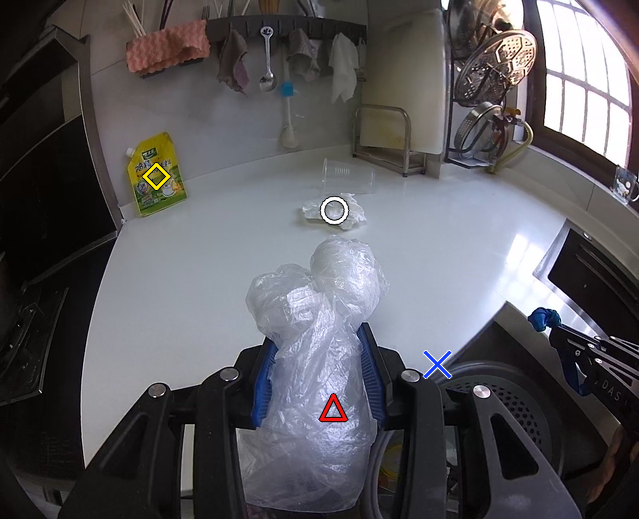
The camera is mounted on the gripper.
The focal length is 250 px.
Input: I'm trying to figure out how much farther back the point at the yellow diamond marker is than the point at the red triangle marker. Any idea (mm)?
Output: About 354 mm further away.
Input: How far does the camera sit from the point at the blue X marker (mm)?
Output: It's roughly 181 mm from the lens.
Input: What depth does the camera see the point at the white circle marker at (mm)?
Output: Its depth is about 359 mm.
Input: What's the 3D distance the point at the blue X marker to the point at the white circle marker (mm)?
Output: ~258 mm
